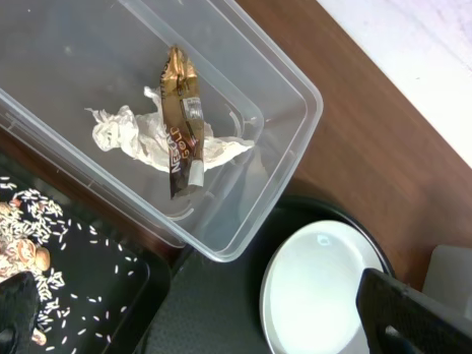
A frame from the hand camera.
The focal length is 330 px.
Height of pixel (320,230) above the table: 0.7 inches
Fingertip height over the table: 9.3 inches
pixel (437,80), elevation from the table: 2.1 inches
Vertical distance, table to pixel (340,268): 0.0 inches
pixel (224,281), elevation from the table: 0.0 inches
